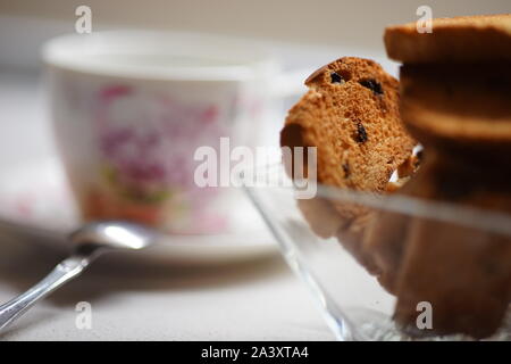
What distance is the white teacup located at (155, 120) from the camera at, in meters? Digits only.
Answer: 0.426
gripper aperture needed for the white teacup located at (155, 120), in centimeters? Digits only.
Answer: 8.5
